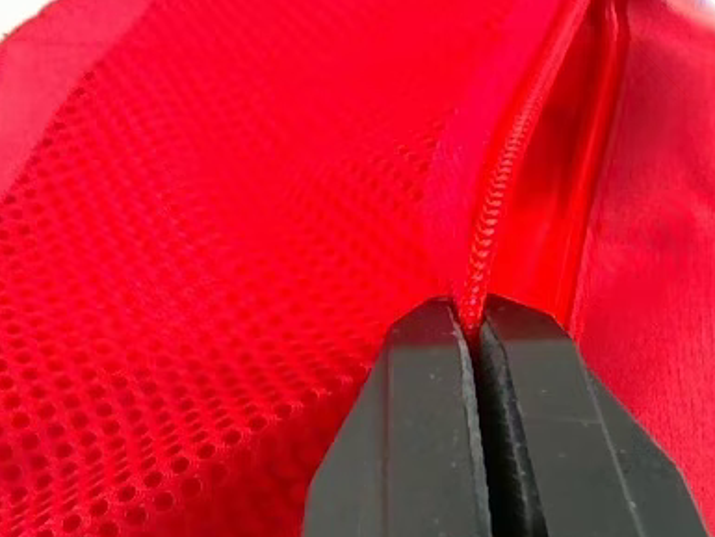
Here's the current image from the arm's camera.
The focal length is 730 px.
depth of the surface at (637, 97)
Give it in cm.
about 13.6cm
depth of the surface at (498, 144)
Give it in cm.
about 11.3cm
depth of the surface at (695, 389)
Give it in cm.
about 11.2cm
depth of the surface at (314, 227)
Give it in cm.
about 11.8cm
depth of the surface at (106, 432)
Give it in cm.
about 10.0cm
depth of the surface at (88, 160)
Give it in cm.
about 12.9cm
